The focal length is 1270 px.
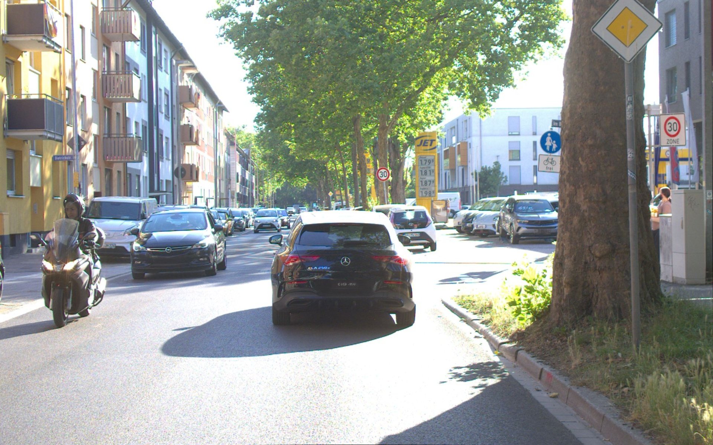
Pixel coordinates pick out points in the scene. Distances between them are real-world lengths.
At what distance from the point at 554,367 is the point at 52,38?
29601 mm

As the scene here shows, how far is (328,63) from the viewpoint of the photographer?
170 ft

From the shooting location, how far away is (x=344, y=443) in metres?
8.17

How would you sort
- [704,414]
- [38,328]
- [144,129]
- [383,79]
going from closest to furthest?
1. [704,414]
2. [38,328]
3. [383,79]
4. [144,129]

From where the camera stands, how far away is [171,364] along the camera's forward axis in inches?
479

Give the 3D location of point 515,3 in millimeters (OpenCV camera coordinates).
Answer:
(6329, -8404, 50002)

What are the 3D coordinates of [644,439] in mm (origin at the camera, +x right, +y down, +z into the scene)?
(1778, 1347, 7780)

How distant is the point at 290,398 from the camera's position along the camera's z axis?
10.0 meters

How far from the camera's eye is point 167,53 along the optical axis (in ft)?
245

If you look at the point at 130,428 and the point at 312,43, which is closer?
the point at 130,428

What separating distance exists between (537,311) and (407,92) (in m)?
36.4

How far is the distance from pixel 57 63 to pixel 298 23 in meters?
12.3

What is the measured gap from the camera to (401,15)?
51049 mm

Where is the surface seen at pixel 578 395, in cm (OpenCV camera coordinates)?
(173, 136, 984)

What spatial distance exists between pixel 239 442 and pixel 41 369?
4514mm

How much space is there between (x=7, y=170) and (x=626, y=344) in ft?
94.1

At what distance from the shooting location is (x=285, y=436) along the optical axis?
8385 millimetres

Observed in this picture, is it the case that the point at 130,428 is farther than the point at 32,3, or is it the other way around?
the point at 32,3

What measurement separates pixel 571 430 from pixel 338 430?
1.63 meters

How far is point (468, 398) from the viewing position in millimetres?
10157

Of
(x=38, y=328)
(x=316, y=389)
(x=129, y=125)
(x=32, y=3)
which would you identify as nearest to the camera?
(x=316, y=389)

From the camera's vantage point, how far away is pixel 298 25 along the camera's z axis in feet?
173
